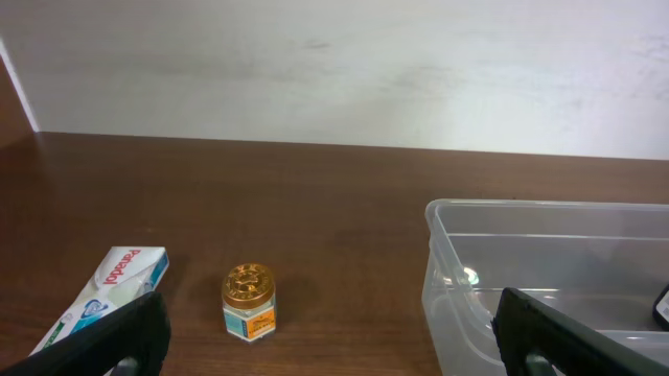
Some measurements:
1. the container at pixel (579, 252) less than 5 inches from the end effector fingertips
nope
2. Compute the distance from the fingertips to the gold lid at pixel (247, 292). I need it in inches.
7.0 inches
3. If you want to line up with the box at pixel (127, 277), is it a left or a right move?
left
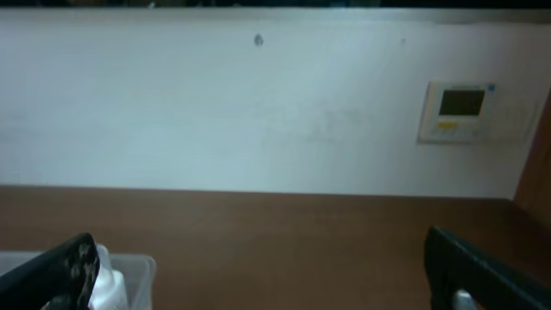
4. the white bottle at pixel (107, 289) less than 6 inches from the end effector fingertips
nope
